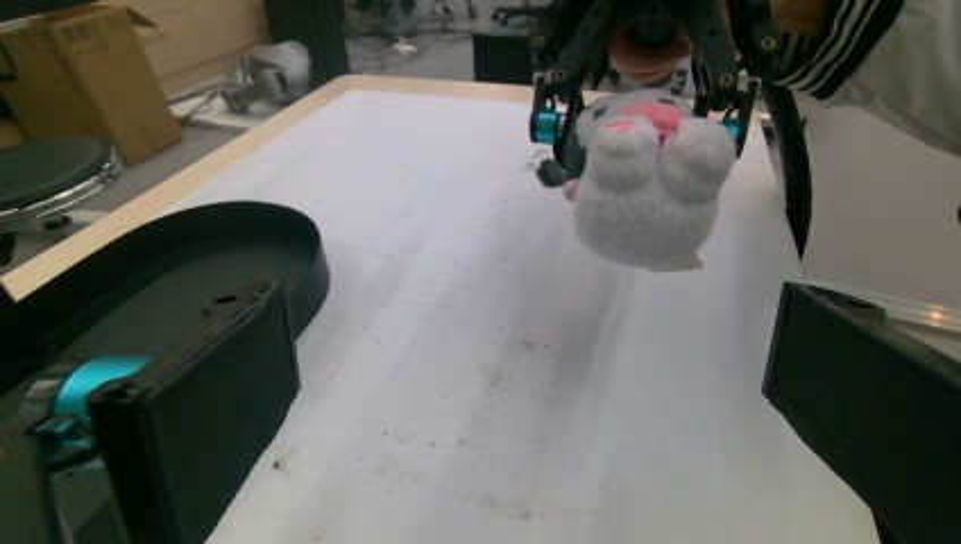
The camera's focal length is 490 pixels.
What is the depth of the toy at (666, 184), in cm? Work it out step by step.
Physical span: about 4.3 cm
Endpoints: (585, 159), (717, 200)
Span in the image = sqrt((717 - 585)^2 + (200 - 159)^2) = 138 px
Distance = focal length * physical span / span in the image = 490 * 4.3 / 138 = 15.3 cm
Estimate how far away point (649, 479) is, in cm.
22.4
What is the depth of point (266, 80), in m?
2.176
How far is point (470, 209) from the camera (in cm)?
41.0
